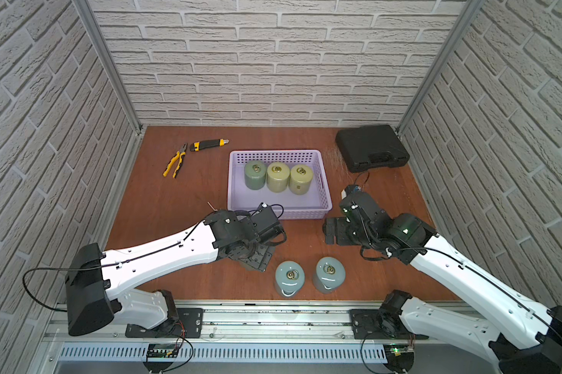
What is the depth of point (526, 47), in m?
0.69
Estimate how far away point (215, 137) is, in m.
1.19
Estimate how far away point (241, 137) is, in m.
1.21
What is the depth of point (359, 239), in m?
0.61
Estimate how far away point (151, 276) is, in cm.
44.5
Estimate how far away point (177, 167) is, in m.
1.08
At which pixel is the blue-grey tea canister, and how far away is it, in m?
(290, 276), 0.746 m
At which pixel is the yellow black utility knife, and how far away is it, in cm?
(196, 146), 113.8 cm
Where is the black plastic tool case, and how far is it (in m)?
(361, 149), 1.073 m
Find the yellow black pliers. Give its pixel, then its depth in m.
(181, 153), 1.117 m
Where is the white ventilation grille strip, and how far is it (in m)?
(133, 352), 0.715 m
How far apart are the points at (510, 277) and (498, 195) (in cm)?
21.5
